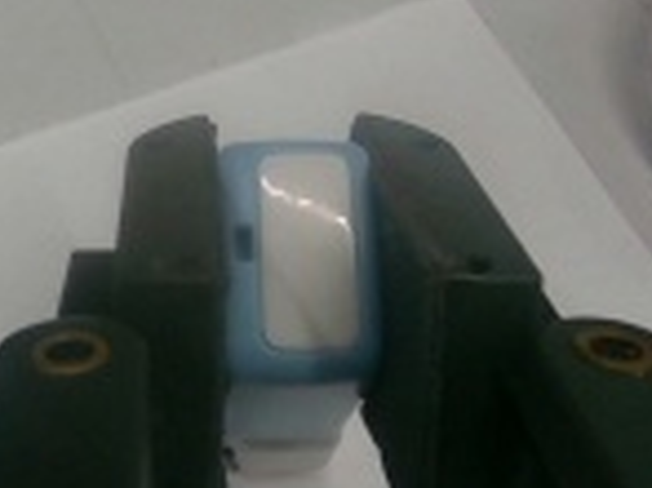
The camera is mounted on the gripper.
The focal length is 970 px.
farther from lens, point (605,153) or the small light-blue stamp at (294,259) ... point (605,153)
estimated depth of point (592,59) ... 7 inches
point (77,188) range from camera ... 6 inches
